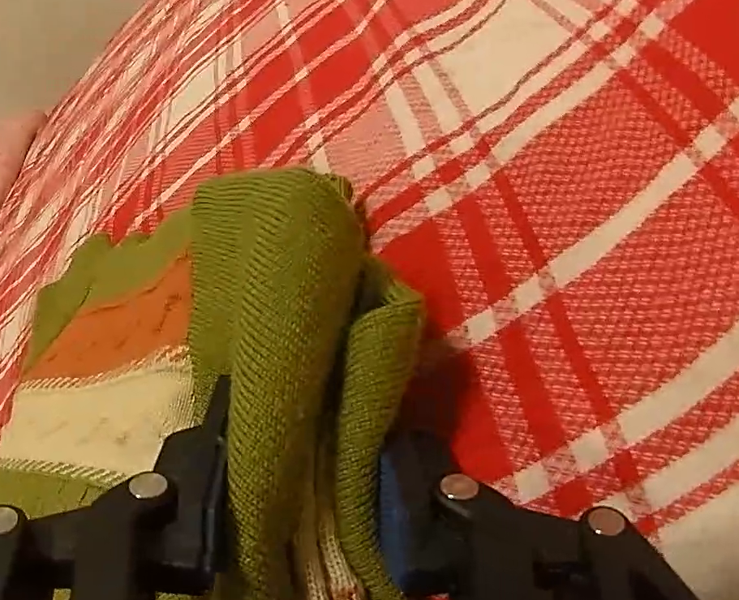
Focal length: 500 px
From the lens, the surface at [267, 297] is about 9.5 cm away.
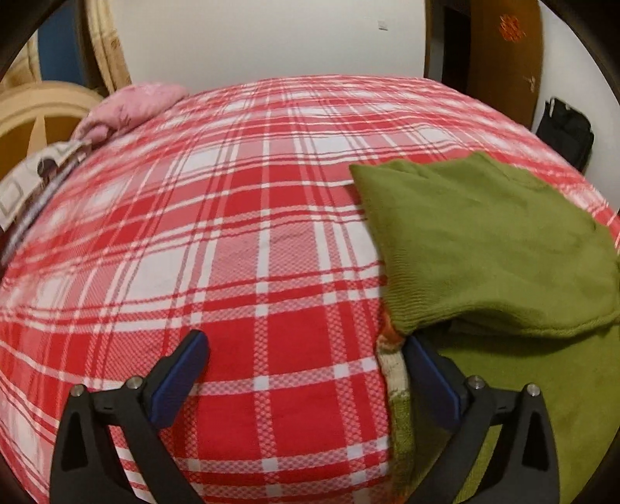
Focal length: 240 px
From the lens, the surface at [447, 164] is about 20.7 cm away.
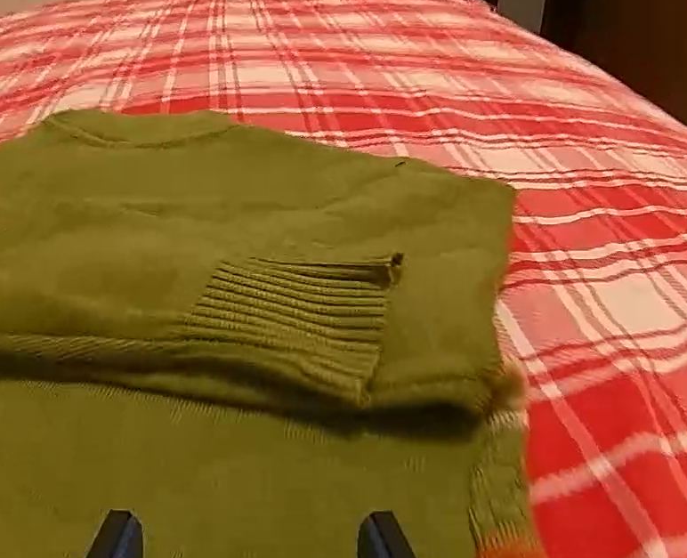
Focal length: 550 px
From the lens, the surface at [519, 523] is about 14.0 cm away.
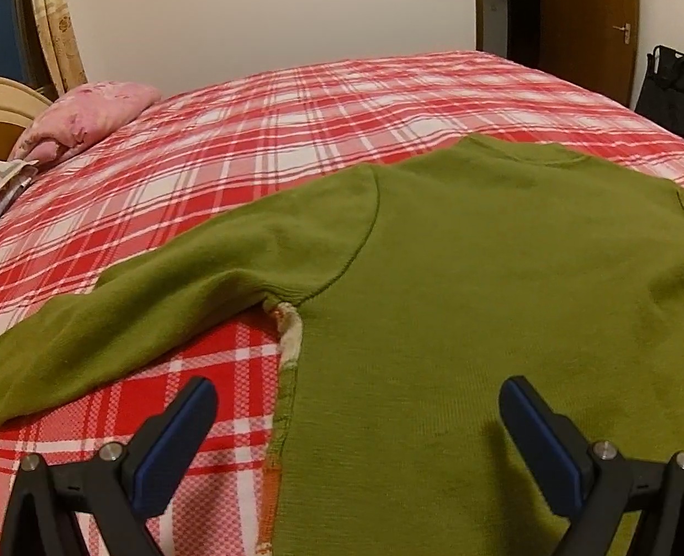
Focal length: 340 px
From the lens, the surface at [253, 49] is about 151.2 cm away.
